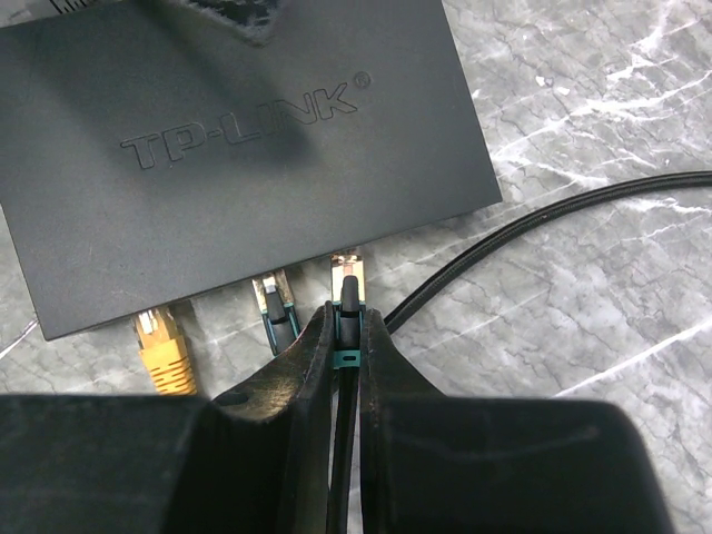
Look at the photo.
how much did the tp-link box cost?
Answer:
i can't tell its price from the photo.
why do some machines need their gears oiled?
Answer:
oil cuts down friction so the gears wear less and run smoothly.
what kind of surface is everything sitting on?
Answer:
a grey marble-look surface
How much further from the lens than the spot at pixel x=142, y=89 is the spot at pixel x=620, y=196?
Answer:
44 millimeters.
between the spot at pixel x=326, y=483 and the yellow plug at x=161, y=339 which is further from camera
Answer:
The yellow plug at x=161, y=339.
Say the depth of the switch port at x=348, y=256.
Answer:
153 millimeters.
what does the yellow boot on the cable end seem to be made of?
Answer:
soft plastic or rubber
